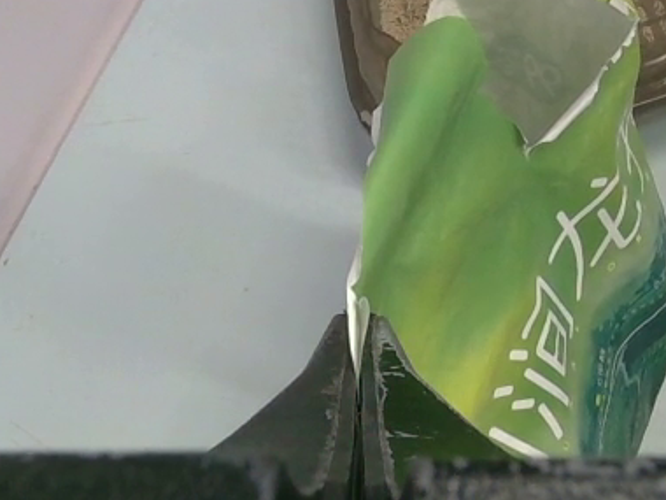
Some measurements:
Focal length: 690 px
[INFO] the point at x=479, y=369 distance from lens (inches): 7
[INFO] camera depth of the point at x=132, y=276 (inches): 21
[INFO] camera range to the point at x=542, y=416 (inches): 8
[INFO] the point at x=11, y=28 distance from lens (inches): 22
